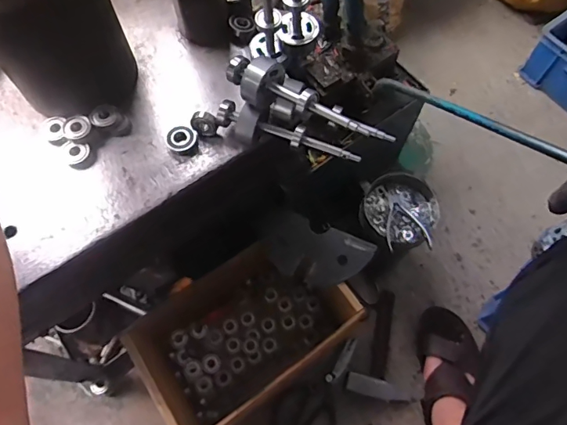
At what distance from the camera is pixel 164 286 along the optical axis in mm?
887

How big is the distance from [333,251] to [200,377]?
1.069 ft

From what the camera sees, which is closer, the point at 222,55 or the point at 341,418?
the point at 222,55

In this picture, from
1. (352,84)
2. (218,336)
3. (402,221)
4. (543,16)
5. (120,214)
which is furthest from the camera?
(543,16)

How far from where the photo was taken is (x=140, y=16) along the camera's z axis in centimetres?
61.3

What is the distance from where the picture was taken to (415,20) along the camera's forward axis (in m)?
1.209

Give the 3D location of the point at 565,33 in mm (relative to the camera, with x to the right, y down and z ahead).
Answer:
(699, -444, 1062)

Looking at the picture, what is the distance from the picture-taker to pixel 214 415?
0.793 metres

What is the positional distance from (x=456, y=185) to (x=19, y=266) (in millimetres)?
861

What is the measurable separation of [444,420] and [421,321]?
0.609 ft

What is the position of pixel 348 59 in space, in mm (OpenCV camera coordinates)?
(102, -237, 687)

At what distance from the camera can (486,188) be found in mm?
1007

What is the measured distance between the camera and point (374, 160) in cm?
99.3

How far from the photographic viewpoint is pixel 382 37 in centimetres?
71.7

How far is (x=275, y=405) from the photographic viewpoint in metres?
0.850

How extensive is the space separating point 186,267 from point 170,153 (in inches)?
14.28

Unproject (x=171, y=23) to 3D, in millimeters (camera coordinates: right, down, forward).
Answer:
(-147, -256, 608)

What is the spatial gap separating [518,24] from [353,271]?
96.4 centimetres

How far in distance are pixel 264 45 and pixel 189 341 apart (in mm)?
545

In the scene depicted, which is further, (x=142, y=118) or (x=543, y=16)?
(x=543, y=16)

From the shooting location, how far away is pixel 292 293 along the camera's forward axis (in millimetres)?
890

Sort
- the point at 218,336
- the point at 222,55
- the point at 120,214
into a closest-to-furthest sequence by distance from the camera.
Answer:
the point at 120,214, the point at 222,55, the point at 218,336

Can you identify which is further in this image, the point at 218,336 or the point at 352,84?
the point at 218,336
